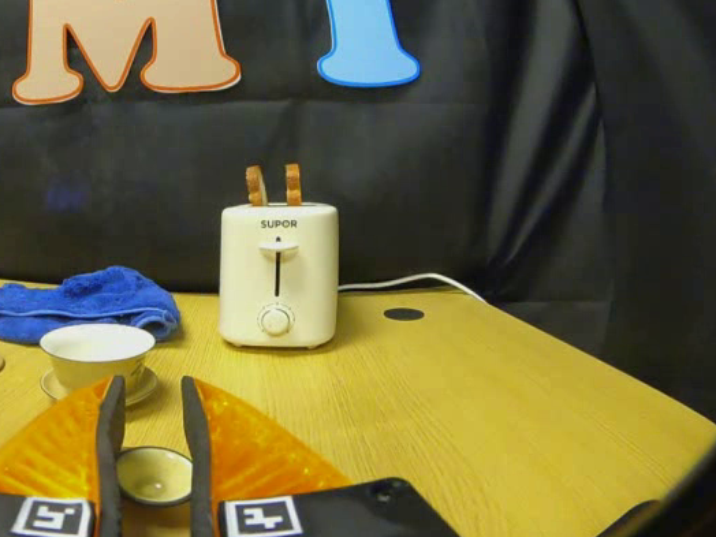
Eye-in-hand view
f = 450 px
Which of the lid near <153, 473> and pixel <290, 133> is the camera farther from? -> pixel <290, 133>
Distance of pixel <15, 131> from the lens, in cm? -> ~50.3 cm
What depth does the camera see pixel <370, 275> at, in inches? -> ~28.4 in
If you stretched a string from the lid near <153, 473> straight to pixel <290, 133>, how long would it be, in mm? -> ~594 mm
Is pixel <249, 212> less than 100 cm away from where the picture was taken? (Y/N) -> Y
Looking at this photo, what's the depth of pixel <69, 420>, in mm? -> ~97 mm
